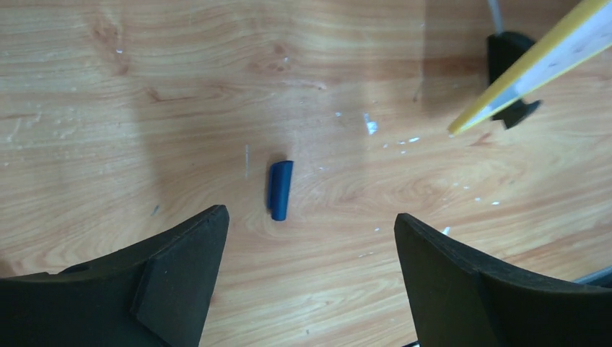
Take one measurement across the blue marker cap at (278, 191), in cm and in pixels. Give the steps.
Physical span ≈ 4.1 cm
Endpoints: (275, 220), (282, 161)
Span in the image = sqrt((282 - 275)^2 + (220 - 161)^2) = 59 px
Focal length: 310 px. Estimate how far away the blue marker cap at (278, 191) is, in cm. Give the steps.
Distance from the camera = focal length * physical span / span in the image = 310 * 4.1 / 59 = 21.5 cm
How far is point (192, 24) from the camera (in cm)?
17.2
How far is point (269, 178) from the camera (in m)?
0.213
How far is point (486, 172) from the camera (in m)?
0.286
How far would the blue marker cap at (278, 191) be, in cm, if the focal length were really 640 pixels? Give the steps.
Distance from the camera = focal length * physical span / span in the image = 640 * 4.1 / 59 = 44.5 cm
